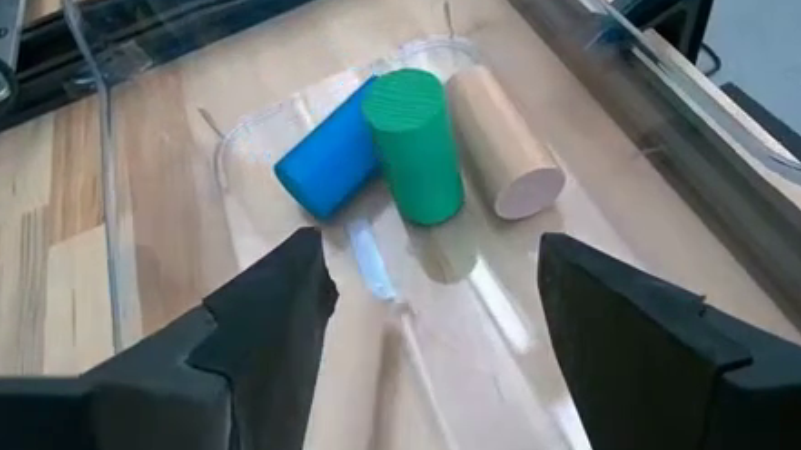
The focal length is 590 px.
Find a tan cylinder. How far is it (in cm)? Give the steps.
Location: (500, 151)
Edges: (452, 78), (543, 209)
Apparent size = √((543 - 452)² + (209 - 78)²) = 160 px
Actual size ≈ 6.6 cm
Distance from the camera = focal length × actual size / apparent size = 590 × 6.6 / 160 = 24.3 cm
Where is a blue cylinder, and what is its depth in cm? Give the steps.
Location: (331, 160)
Edges: (319, 122), (372, 179)
Apparent size = √((372 - 319)² + (179 - 122)²) = 78 px
Actual size ≈ 3.4 cm
Distance from the camera = focal length × actual size / apparent size = 590 × 3.4 / 78 = 25.7 cm
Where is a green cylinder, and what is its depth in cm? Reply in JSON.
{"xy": [418, 147], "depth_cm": 20.5}
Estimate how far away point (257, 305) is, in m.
0.074
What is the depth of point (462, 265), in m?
0.232
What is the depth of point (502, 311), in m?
0.218
